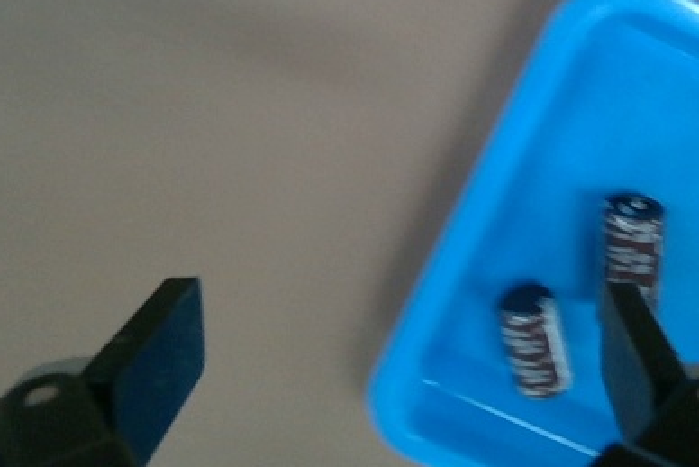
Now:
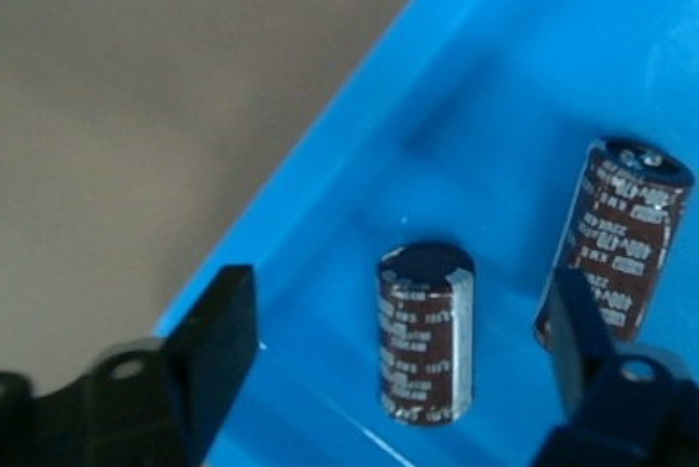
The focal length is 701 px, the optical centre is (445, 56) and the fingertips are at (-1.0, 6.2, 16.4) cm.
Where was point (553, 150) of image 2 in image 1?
[580, 210]
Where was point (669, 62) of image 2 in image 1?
[634, 145]
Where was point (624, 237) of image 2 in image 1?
[634, 254]
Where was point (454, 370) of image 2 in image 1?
[557, 360]
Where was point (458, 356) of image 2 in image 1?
[558, 351]
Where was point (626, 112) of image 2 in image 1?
[617, 178]
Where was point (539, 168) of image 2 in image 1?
[574, 223]
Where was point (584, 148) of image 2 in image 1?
[597, 206]
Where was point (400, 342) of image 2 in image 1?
[523, 350]
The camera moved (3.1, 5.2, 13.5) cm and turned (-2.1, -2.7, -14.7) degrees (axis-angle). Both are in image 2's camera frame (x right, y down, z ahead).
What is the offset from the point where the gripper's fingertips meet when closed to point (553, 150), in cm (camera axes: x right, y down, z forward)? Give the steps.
Match in image 1: (580, 210)
Lens distortion: small
Without the rotation = (580, 210) rotated by (2.1, 2.7, 14.7) degrees = (573, 218)
Shift in y = 218 - 150 = 68 px
Pixels from centre = 218 - 56 = 162 px
Depth = (focal length * move down - pixels from centre * move ahead) / shift = (701 * 5.2 - 162 * 13.5) / 68 = (3645.2 - 2187) / 68 = 1458.2 / 68 = 21.4 cm
Right of the camera = (x - centre x) * depth / focal length = (553 - 445) * 21.4 / 701 = 3.3 cm
Down from the camera = (y - centre y) * depth / focal length = (150 - 56) * 21.4 / 701 = 2.9 cm
Offset = (right, down, depth) - fingertips = (3.3, 2.9, 21.4) - (-1.0, 6.2, 16.4) = (4.3, -3.3, 5.0) cm
If I closed now, would that point be between the fingertips? no
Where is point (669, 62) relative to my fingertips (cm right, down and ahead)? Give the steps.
Match in image 1: (634, 145)
Lens distortion: small
Without the rotation = (634, 145) rotated by (2.1, 2.7, 14.7) degrees = (643, 170)
Shift in y = 170 - 62 = 108 px
Pixels from centre = 170 - 56 = 114 px
Depth = (focal length * move down - pixels from centre * move ahead) / shift = (701 * 5.2 - 114 * 13.5) / 108 = (3645.2 - 1539) / 108 = 2106.2 / 108 = 19.5 cm
Right of the camera = (x - centre x) * depth / focal length = (669 - 445) * 19.5 / 701 = 6.2 cm
Down from the camera = (y - centre y) * depth / focal length = (62 - 56) * 19.5 / 701 = 0.2 cm
Offset = (right, down, depth) - fingertips = (6.2, 0.2, 19.5) - (-1.0, 6.2, 16.4) = (7.2, -6.0, 3.1) cm
If I closed now, would that point be between the fingertips? no
